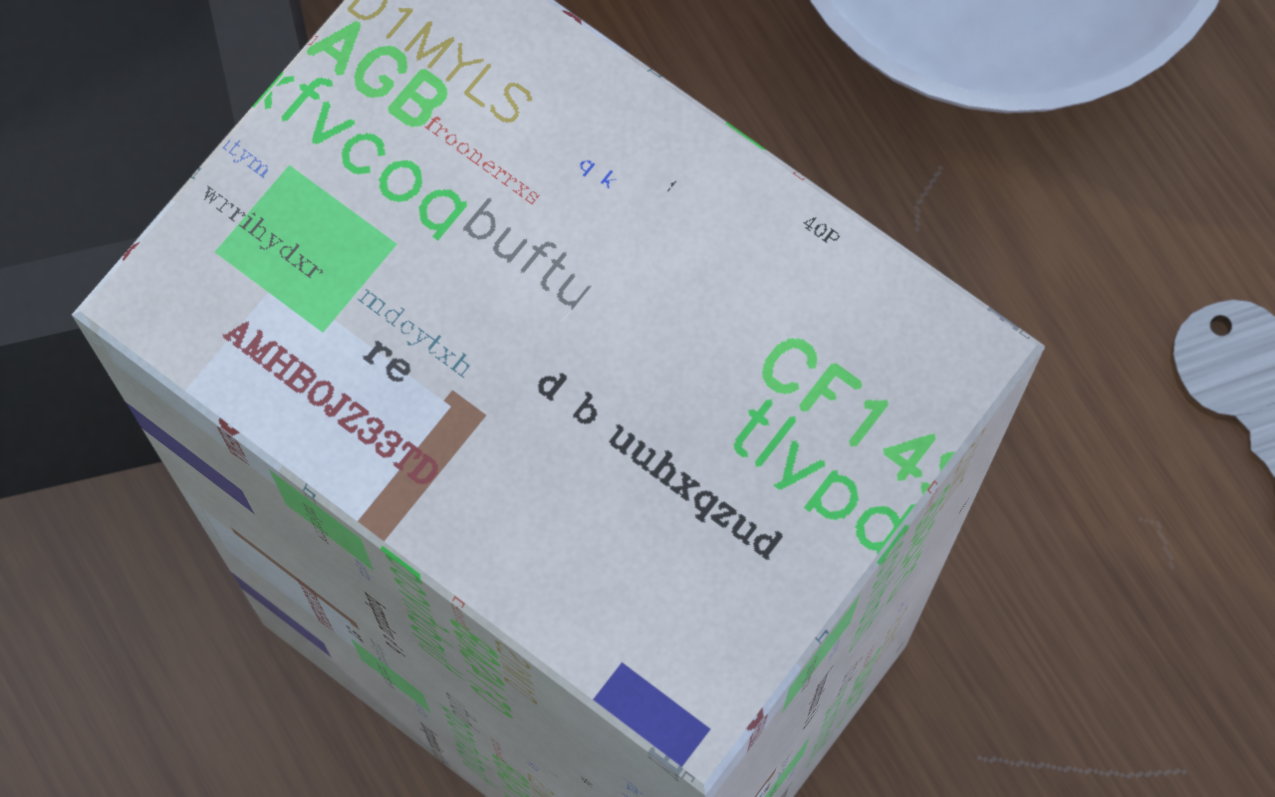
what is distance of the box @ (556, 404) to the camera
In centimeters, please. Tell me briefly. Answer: Somewhere near 30.8 cm.
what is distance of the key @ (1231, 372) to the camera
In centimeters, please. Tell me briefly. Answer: Somewhere near 48.4 cm.
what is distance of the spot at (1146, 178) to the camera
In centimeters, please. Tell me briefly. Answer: Somewhere near 49.8 cm.
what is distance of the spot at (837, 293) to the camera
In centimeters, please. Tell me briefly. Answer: Somewhere near 31.2 cm.
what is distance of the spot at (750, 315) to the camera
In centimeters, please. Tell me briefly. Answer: Somewhere near 31.2 cm.
